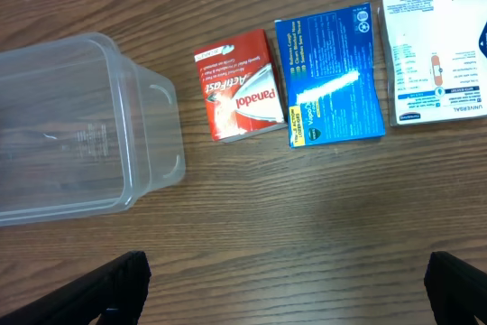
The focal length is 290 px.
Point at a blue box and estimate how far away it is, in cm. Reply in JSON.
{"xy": [325, 40], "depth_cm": 24.7}
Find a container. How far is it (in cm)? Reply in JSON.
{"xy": [90, 147], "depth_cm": 33.1}
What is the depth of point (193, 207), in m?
0.311
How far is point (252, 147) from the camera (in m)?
0.295
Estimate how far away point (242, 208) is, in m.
0.301
